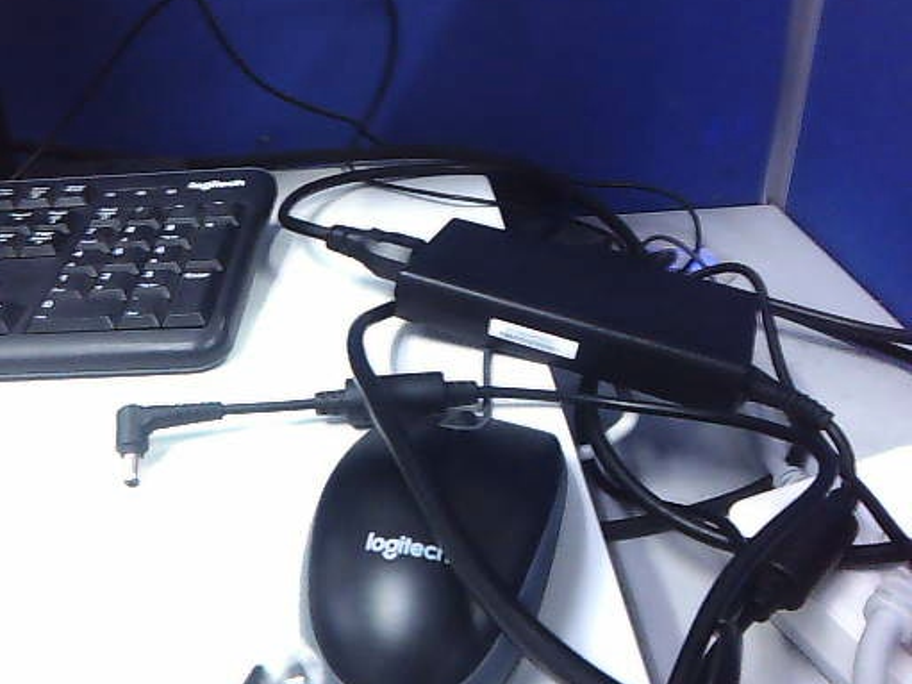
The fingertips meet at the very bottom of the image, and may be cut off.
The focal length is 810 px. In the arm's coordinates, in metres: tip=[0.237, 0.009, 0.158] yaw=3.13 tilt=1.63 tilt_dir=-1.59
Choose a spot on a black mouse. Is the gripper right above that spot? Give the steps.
Black mouse: pixel (432, 584)
Going straight down, the gripper lands: below the picture
Offset right in the picture ≈ 0.019 m
Offset up in the picture ≈ 0.070 m
Picture right, in the arm's axes = (cos(yaw), sin(yaw)) = (cos(3.13), sin(3.13)) = (-1.000, 0.012)
Picture up, in the arm's axes = (-sin(yaw), cos(yaw)) = (-0.012, -1.000)
Move = offset right × picture right + offset up × picture up = 0.019 × (-1.000, 0.012) + 0.070 × (-0.012, -1.000) = (-0.020, -0.070) m
Target = tip + move = (0.237, 0.009) + (-0.020, -0.070) = (0.217, -0.061) m
Length of the move = √((-0.020)² + (-0.070)²) = 0.073 m
Lined up (within 0.02 m)? 0.073 ≥ 0.02, so no
